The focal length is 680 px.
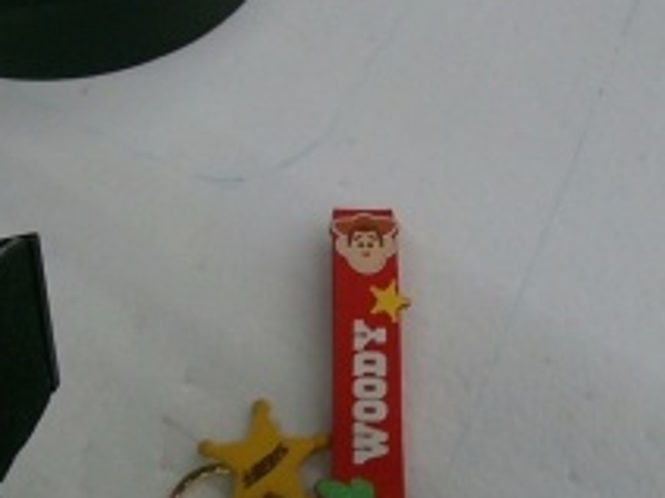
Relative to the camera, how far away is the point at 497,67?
0.754 ft

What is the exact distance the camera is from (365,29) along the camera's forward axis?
0.235m

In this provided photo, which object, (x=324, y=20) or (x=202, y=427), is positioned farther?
(x=324, y=20)

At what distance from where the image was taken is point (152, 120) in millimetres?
207

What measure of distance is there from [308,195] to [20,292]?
0.401 feet

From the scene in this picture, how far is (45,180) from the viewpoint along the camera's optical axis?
7.61 inches

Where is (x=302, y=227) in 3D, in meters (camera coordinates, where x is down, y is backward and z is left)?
(-0.006, -0.192, 0.009)

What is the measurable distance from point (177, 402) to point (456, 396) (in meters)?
0.068

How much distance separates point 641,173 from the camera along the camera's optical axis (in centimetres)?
21.1

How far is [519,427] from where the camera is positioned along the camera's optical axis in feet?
0.552

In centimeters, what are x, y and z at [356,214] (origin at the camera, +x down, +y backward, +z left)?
(-0.9, -17.9, -0.6)

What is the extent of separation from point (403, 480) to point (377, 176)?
8.8 centimetres

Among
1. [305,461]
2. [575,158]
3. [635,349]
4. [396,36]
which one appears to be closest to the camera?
[305,461]

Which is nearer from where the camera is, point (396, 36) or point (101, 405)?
point (101, 405)

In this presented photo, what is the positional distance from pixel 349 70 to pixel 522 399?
117mm

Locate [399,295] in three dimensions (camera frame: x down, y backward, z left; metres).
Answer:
(0.011, -0.169, -0.016)

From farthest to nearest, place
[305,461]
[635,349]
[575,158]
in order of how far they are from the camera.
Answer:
[575,158], [635,349], [305,461]

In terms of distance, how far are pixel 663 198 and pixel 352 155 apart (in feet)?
0.306

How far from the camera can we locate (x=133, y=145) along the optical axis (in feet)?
0.662

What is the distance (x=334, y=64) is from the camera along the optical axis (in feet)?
0.739

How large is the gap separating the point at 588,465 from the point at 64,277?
139 mm

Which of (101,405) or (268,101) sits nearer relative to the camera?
(101,405)

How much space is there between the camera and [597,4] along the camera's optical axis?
250mm
